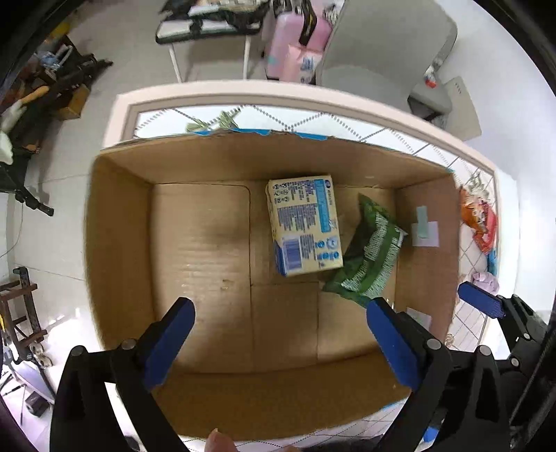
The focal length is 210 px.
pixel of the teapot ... Not in this picture
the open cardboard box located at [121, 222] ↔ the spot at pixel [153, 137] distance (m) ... 0.09
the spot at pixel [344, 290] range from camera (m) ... 0.22
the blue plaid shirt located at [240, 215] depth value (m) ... No blue plaid shirt in view
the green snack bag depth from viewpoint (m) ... 0.21
